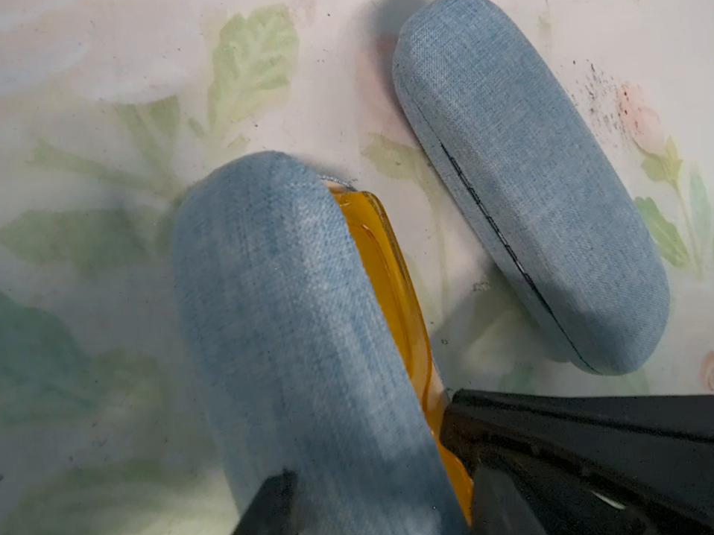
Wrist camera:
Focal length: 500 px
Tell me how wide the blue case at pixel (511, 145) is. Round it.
Around 2 inches.
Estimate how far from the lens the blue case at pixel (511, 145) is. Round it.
Around 7 inches.
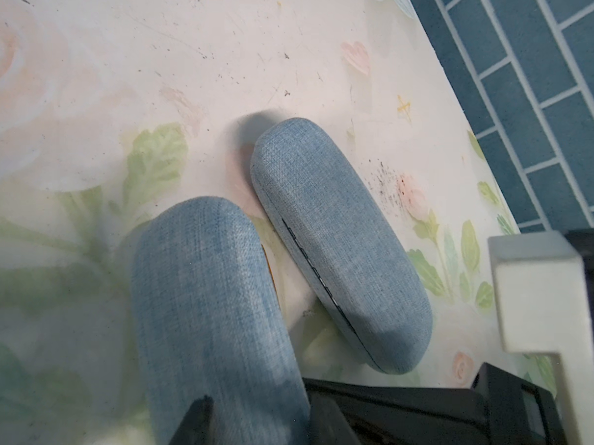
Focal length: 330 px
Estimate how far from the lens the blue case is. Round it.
Around 7 inches.
